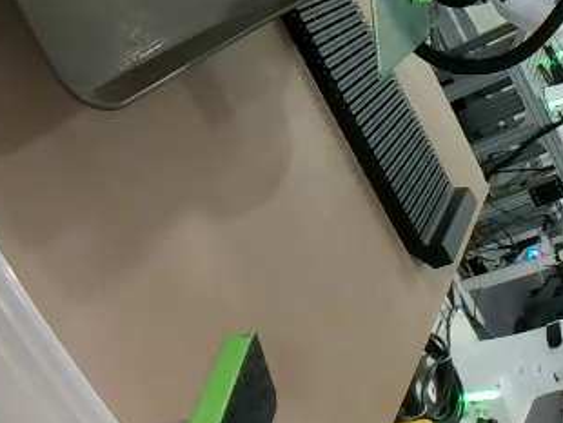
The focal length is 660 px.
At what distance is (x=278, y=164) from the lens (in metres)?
0.669

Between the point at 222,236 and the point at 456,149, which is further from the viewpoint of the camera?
the point at 456,149

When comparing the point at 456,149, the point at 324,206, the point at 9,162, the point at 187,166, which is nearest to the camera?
the point at 9,162

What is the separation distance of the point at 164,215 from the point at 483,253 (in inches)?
110.46

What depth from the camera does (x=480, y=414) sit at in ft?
3.388

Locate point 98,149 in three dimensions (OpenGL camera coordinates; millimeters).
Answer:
(-139, 44, -488)

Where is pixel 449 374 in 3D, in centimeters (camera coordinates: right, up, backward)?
(26.4, -26.8, -102.2)

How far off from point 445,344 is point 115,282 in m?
0.716

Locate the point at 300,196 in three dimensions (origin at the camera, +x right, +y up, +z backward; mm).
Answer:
(19, 15, -683)

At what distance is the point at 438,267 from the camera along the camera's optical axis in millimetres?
846

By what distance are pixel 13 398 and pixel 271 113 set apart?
0.432m

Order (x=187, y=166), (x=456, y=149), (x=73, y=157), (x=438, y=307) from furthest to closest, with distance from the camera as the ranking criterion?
(x=456, y=149) → (x=438, y=307) → (x=187, y=166) → (x=73, y=157)

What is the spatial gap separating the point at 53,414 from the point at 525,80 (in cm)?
240.1

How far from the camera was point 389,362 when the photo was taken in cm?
71.9

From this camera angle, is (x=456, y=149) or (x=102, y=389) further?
(x=456, y=149)

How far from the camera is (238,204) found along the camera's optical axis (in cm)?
60.1

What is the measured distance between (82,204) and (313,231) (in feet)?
0.920

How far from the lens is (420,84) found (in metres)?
1.024

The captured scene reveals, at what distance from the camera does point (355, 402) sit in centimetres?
64.6

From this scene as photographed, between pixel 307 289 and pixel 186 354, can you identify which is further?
pixel 307 289

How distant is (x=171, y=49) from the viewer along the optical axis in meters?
0.492

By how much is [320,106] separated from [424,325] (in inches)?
11.79

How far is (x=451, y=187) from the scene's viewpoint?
0.938 meters
